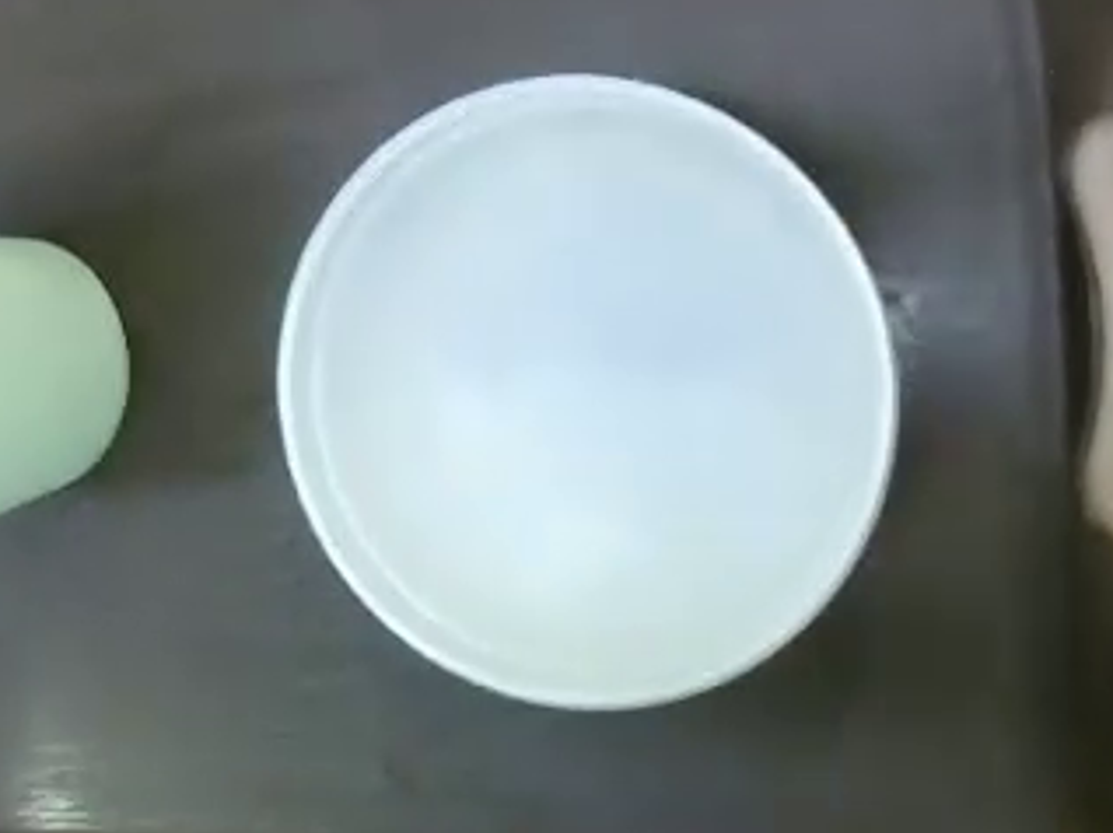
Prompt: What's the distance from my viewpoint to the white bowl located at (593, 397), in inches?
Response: I'd say 10.5 in.

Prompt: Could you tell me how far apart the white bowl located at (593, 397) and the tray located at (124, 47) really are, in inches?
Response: Around 5.9 in.

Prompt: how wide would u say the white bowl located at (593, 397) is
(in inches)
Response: Close to 4.5 in.

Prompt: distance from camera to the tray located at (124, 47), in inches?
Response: The depth is 11.1 in.

